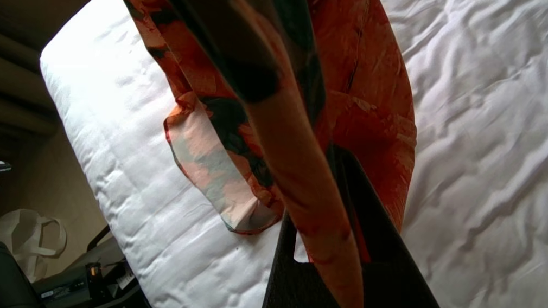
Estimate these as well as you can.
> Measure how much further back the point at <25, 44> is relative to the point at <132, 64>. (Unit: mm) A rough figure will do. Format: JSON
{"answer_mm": 728}
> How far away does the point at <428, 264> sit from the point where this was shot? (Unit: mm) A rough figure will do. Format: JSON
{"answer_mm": 436}
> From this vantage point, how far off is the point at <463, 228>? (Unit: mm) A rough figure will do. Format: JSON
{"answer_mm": 433}
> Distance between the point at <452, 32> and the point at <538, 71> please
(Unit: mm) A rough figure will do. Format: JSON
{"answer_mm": 130}
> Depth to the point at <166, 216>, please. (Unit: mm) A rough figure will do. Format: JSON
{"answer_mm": 596}
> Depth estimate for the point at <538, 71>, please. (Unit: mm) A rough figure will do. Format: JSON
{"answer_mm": 452}
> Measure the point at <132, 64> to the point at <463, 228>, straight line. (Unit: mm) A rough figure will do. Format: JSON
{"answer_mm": 650}
